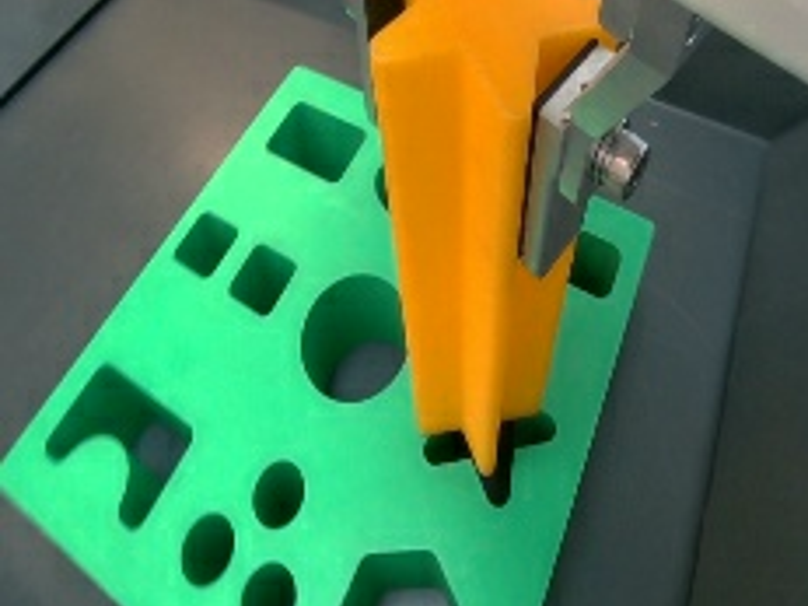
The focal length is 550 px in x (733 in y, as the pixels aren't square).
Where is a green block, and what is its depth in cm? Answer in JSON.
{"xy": [201, 460], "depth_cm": 23.9}
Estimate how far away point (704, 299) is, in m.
0.317
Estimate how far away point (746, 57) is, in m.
0.345
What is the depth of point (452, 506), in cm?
22.3
